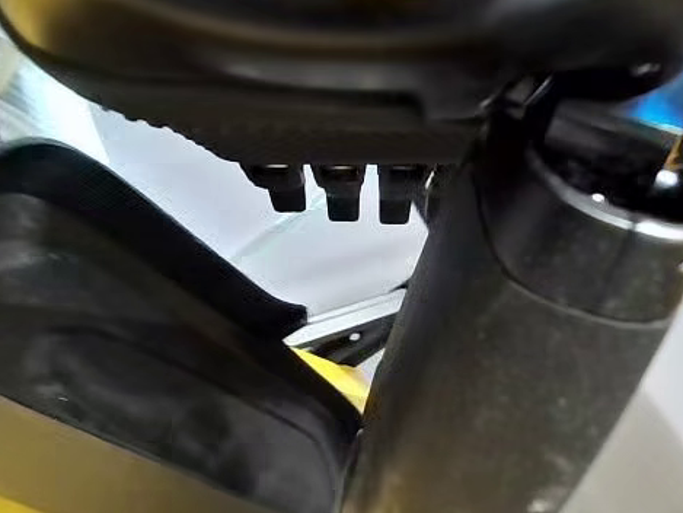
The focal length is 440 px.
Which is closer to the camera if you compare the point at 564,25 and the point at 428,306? The point at 564,25, it seems.
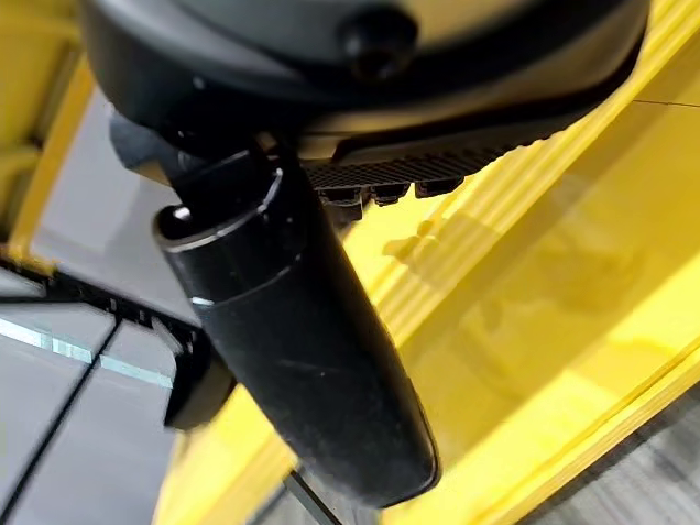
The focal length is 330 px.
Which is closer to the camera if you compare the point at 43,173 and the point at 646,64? The point at 646,64, it seems.
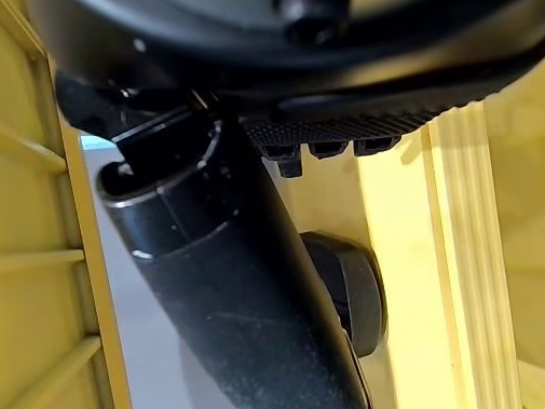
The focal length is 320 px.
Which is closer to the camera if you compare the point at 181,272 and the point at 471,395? The point at 181,272, it seems.
